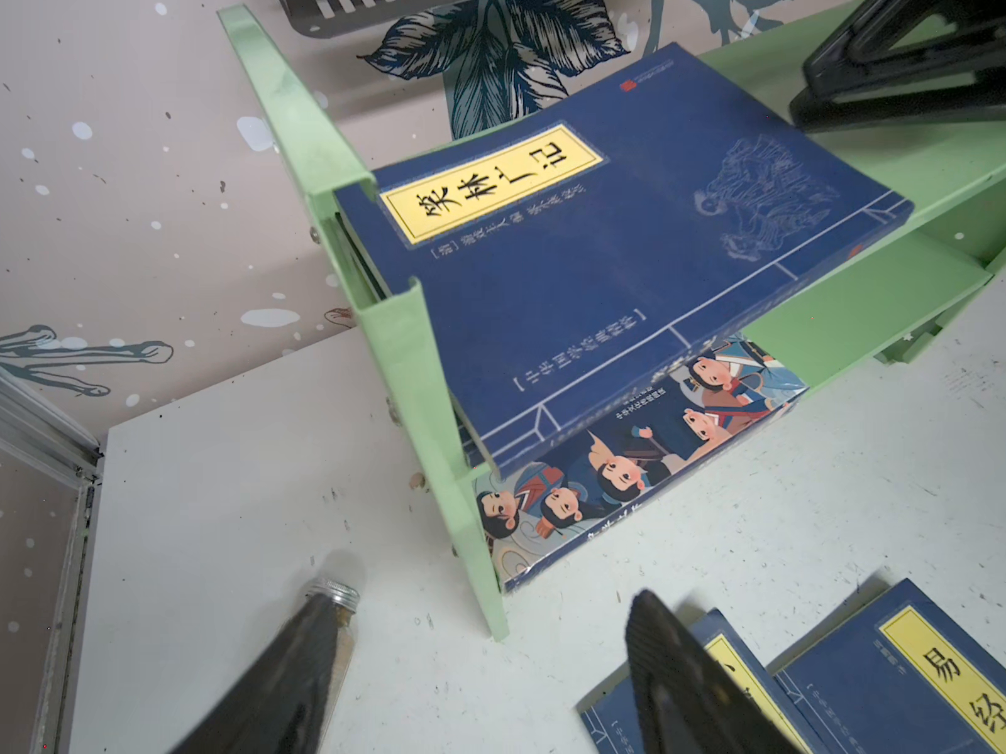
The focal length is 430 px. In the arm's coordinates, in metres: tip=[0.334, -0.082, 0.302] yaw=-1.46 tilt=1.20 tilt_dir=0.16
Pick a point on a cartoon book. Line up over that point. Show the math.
Cartoon book: at (630, 457)
Where the gripper would land: (521, 727)
Offset right in the image ≈ 0.082 m
Offset up in the image ≈ 0.111 m
Image right, in the arm's axes = (cos(yaw), sin(yaw)) = (cos(-1.46), sin(-1.46)) = (0.111, -0.994)
Image up, in the arm's axes = (-sin(yaw), cos(yaw)) = (0.994, 0.111)
Move = offset right * image right + offset up * image up = 0.082 * (0.111, -0.994) + 0.111 * (0.994, 0.111) = (0.119, -0.069) m
Goal = tip + move = (0.334, -0.082) + (0.119, -0.069) = (0.453, -0.151) m
Distance to move = sqrt(0.119^2 + (-0.069)^2) = 0.138 m
Lined up already (within 0.02 m)? 0.138 >= 0.02, so no
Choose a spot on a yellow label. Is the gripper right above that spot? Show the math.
Yellow label: at (495, 184)
Where the gripper would land: (521, 727)
Offset right in the image ≈ 0.011 m (measured in the arm's xy plane; from this camera angle, the point appears left of the landing spot)
Offset up in the image ≈ 0.147 m
Image right, in the arm's axes = (cos(yaw), sin(yaw)) = (cos(-1.46), sin(-1.46)) = (0.111, -0.994)
Image up, in the arm's axes = (-sin(yaw), cos(yaw)) = (0.994, 0.111)
Move = offset right * image right + offset up * image up = 0.011 * (0.111, -0.994) + 0.147 * (0.994, 0.111) = (0.147, 0.005) m
Goal = tip + move = (0.334, -0.082) + (0.147, 0.005) = (0.481, -0.077) m
Distance to move = sqrt(0.147^2 + 0.005^2) = 0.147 m
Lined up (within 0.02 m)? 0.147 >= 0.02, so no
